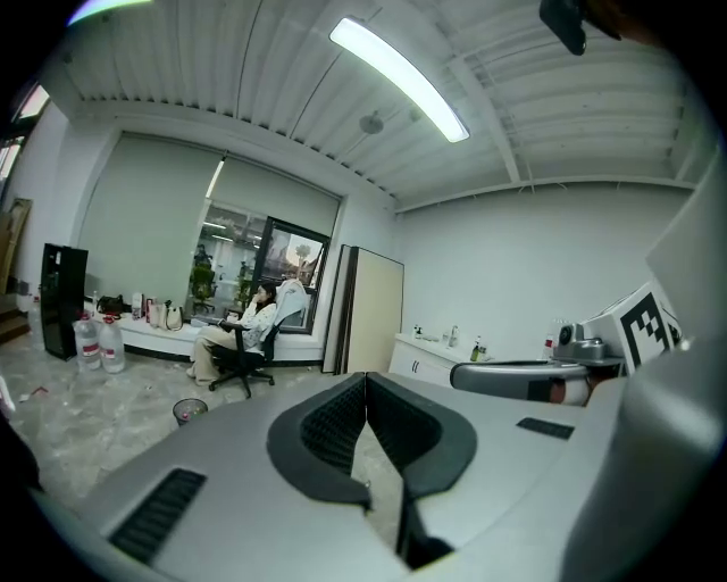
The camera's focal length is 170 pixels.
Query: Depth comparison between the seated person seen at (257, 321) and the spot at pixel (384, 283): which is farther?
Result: The spot at pixel (384, 283).
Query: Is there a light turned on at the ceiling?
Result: Yes, a long white one.
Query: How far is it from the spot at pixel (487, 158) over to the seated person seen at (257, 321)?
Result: 2.94 m.
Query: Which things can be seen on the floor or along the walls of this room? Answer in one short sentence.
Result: There are large clear bottles, a tall black cabinet-like object, a small waste basket, an office chair, leaning panels and a white cabinet.
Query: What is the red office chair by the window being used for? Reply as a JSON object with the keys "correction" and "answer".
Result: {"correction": "The office chair by the window is black, not red.", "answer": "A person is sitting on it."}
